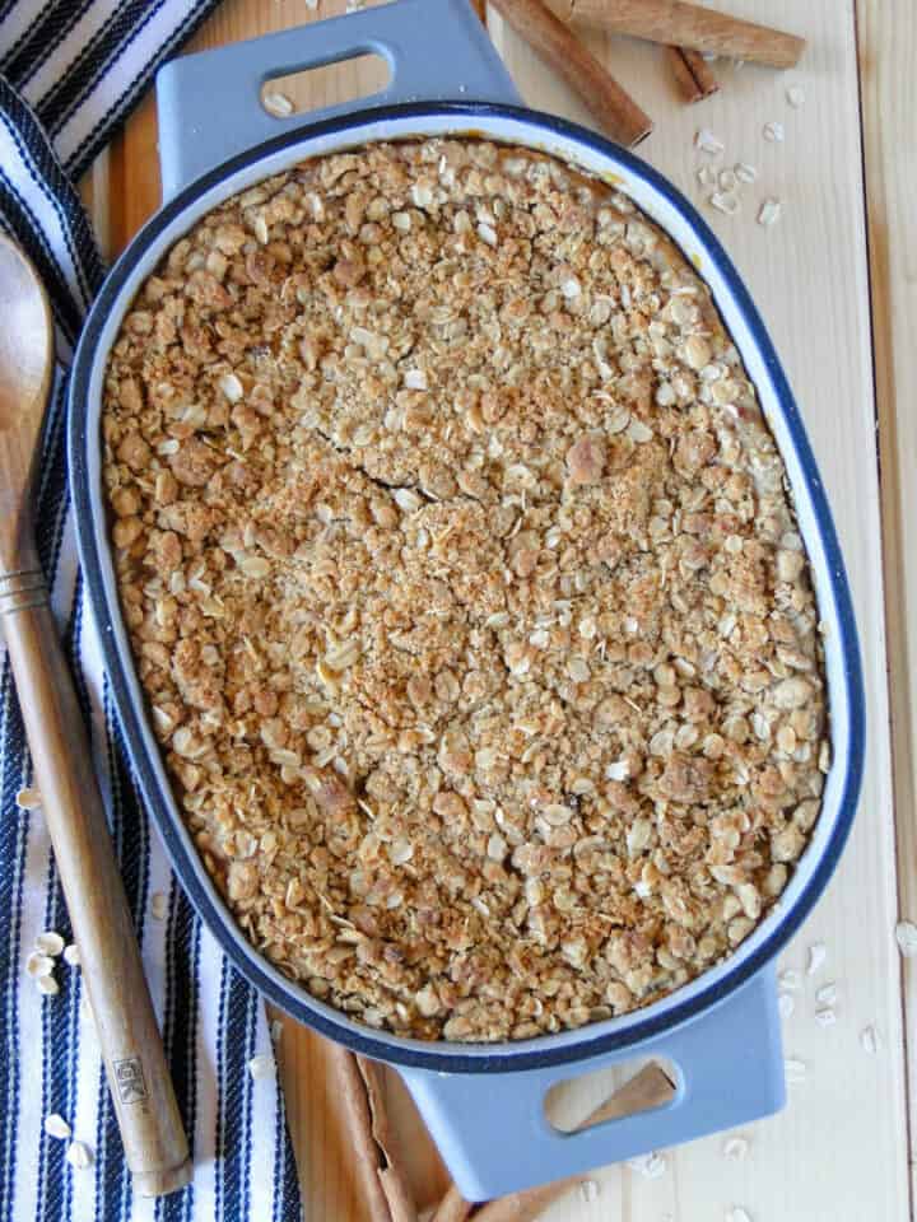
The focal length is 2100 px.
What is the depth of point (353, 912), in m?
0.660
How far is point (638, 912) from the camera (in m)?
0.670
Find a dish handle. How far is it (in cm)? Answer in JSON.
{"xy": [540, 1153], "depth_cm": 66.9}
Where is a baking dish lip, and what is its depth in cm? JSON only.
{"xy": [136, 719], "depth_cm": 64.4}
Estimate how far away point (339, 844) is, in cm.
66.3
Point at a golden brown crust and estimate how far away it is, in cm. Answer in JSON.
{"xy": [461, 592], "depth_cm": 66.7}
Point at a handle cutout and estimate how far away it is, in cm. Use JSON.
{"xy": [610, 1094], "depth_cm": 72.9}
